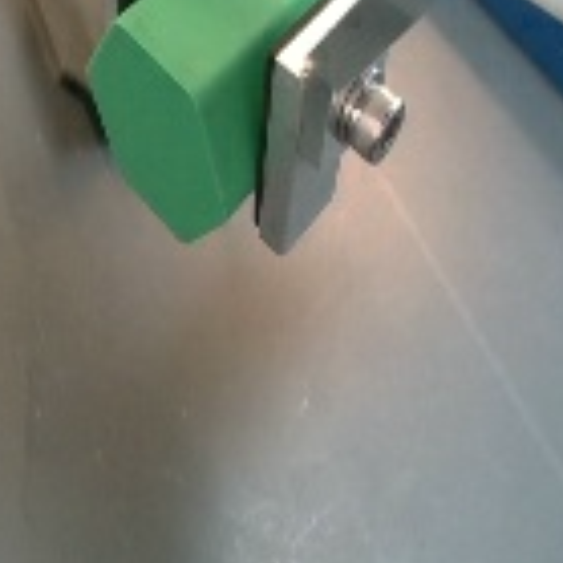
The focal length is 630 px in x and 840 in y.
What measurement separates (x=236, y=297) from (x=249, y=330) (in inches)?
0.47

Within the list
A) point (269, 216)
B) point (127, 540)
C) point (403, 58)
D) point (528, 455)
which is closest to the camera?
point (269, 216)

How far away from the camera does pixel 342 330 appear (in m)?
0.25

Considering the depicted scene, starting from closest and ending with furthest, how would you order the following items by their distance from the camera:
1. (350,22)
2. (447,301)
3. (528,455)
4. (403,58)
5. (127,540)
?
(350,22), (127,540), (528,455), (447,301), (403,58)

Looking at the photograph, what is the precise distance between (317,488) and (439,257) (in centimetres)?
9.9

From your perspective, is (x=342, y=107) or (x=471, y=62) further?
(x=471, y=62)

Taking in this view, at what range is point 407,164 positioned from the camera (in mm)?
300

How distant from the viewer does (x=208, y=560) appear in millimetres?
204

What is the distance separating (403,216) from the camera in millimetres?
286

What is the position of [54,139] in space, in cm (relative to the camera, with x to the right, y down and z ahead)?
(-10.0, -4.7, 26.8)

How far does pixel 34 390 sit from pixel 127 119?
0.374 ft

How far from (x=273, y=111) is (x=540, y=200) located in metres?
0.22

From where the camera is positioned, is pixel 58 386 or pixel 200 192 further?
pixel 58 386

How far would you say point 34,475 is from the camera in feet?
0.67

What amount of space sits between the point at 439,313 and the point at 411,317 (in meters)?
0.01

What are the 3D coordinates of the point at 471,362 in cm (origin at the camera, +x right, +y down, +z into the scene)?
(7.3, 2.3, 25.8)

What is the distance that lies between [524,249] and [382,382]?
0.09 metres

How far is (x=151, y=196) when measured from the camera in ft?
0.47

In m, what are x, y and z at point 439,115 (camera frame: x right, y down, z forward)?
(0.076, -0.061, 0.319)

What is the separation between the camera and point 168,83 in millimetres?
118

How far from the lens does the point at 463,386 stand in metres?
0.25

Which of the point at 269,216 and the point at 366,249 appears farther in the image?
the point at 366,249

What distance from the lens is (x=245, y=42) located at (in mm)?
123
